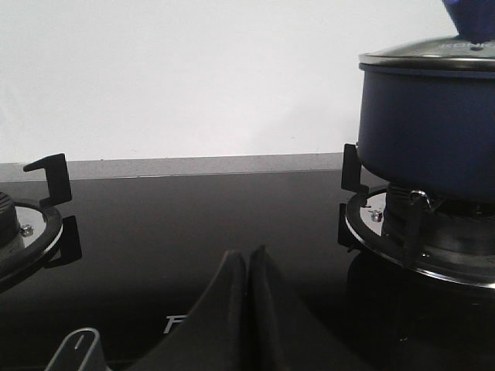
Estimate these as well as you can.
[request] Lateral offset, tool tip to the pot located at (x=429, y=131)? Answer in a sentence.
[reply] The horizontal offset in the image from the tool tip to the pot located at (x=429, y=131) is 12.1 cm right.
[request] How far must I push the gripper forward so the fingertips line up with the blue knob located at (x=472, y=18)? Answer in a sentence.
[reply] Projected onto the approach axis, the distance from the fingertips to the blue knob located at (x=472, y=18) comes to 19.1 cm.
[request] Alignment to the blue knob located at (x=472, y=18), two components please: lateral and vertical. Answer in a sentence.
[reply] For the TCP to aim directly at the blue knob located at (x=472, y=18), the required in-plane correction is 16.1 cm right and 7.7 cm up.
[request] What is the forward (approach-axis) distance from the jaw tips to the pot located at (x=429, y=131)? Answer in a sentence.
[reply] Only counting the approach direction, the pot located at (x=429, y=131) is forward of the fingertip plane by 14.4 cm.
